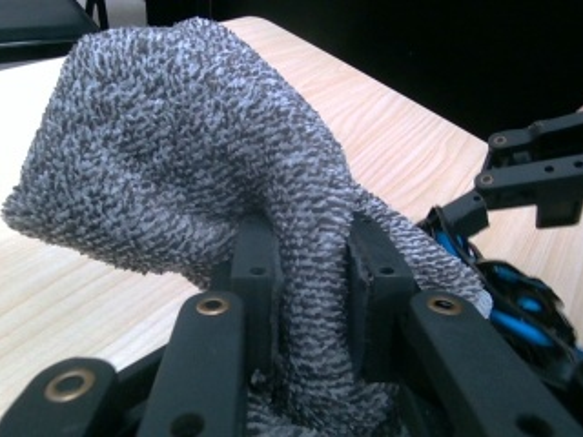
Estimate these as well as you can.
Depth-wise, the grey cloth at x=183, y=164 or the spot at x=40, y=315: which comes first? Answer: The grey cloth at x=183, y=164.
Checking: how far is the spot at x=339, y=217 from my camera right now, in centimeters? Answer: 8.8 centimeters.
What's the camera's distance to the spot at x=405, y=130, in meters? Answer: 0.449 meters.
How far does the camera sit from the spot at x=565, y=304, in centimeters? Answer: 32.2 centimeters.
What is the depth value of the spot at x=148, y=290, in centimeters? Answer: 23.7 centimeters.
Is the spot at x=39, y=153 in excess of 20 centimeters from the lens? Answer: Nope.
